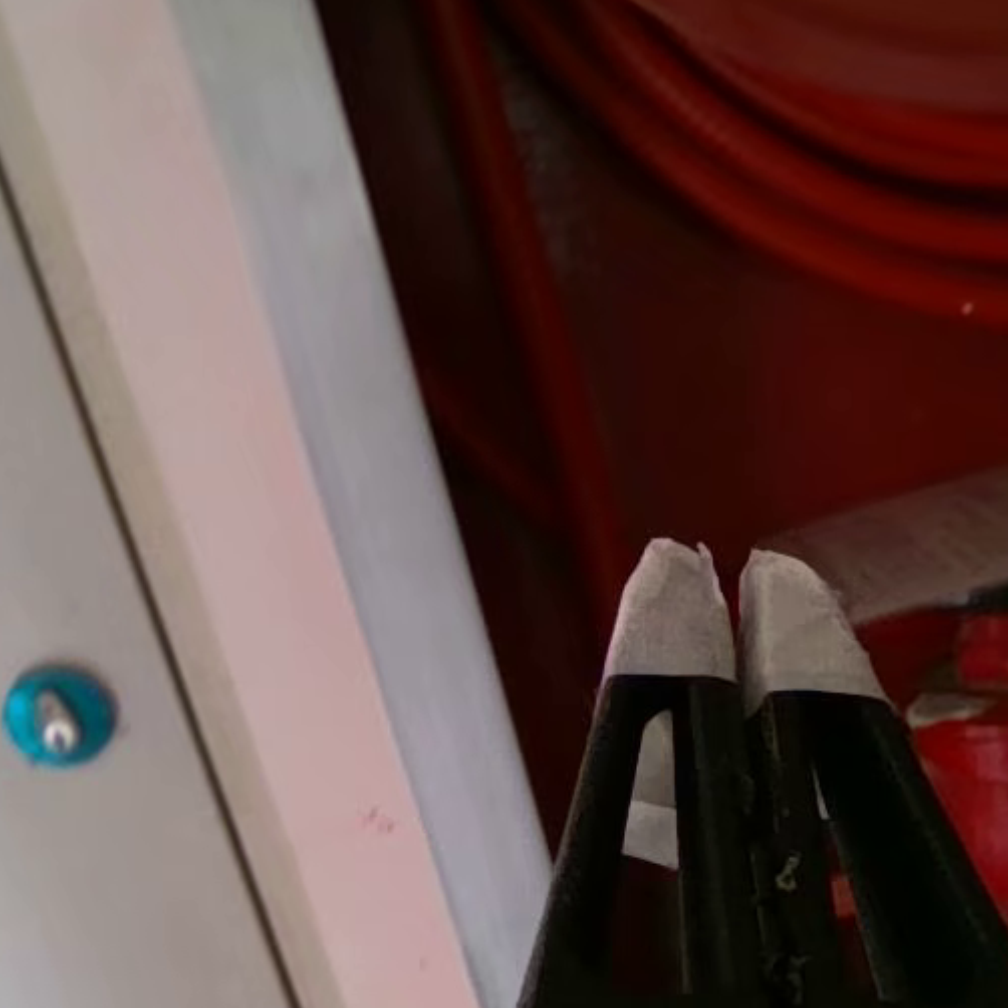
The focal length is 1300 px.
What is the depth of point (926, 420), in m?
0.566
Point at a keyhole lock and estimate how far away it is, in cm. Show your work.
Position in the image: (63, 713)
Endpoints: (3, 715), (115, 715)
Size in the image = 115 − 3 = 112 px
Real size ≈ 5.0 cm
Depth = focal length × real size / size in the image = 1300 × 5.0 / 112 = 58.0 cm
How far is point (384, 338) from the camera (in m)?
0.369
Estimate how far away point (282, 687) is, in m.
0.582
